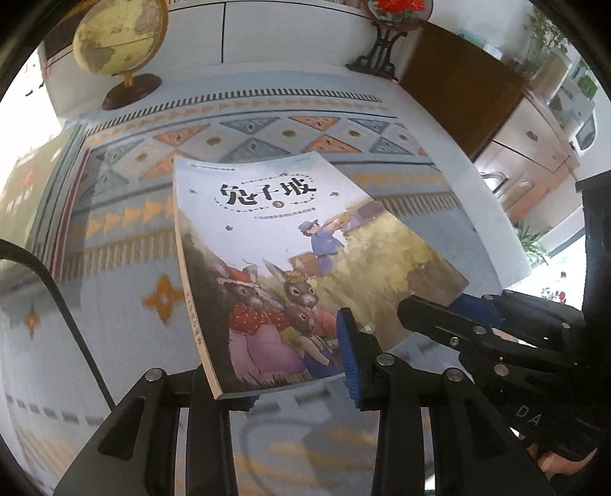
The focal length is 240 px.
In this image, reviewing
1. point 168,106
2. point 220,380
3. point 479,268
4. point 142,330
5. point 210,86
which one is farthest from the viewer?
point 210,86

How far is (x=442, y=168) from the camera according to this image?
323 millimetres

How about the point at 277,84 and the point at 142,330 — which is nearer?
the point at 142,330

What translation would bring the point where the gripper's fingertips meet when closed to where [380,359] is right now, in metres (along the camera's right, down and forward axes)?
(0.028, 0.003, -0.055)

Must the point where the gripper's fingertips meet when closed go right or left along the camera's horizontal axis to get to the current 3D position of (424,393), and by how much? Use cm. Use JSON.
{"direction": "right", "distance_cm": 4.1}

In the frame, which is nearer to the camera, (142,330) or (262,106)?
(142,330)

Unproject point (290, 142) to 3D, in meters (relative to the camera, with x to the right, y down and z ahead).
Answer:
(-0.015, -0.141, 0.273)

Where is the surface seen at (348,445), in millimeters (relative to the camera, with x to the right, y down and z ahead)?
(36, 151, 137)

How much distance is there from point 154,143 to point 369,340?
32.7 centimetres

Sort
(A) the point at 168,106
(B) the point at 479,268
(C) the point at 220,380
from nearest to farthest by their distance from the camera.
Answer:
1. (C) the point at 220,380
2. (B) the point at 479,268
3. (A) the point at 168,106

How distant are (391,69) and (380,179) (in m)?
0.504

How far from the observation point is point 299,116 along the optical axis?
306 mm

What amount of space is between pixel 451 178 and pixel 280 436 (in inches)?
16.10

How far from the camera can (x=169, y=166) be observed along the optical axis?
0.227 metres

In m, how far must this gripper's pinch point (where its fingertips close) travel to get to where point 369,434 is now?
0.124

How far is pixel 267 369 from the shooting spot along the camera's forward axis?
0.080 m

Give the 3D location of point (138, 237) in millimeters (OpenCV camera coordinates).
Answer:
(-157, -16, 184)

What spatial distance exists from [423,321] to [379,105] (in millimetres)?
441

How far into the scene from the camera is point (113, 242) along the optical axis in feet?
0.579

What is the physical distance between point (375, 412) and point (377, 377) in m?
0.123

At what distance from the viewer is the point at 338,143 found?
0.951 ft

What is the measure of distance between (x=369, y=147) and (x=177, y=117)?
0.289m

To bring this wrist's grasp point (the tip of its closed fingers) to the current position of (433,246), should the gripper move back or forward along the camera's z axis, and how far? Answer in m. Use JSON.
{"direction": "forward", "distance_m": 0.110}

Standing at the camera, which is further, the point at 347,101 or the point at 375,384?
the point at 347,101

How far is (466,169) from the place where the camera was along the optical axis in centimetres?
34.8

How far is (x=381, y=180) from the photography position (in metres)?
0.271

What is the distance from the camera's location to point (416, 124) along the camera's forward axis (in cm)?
38.0
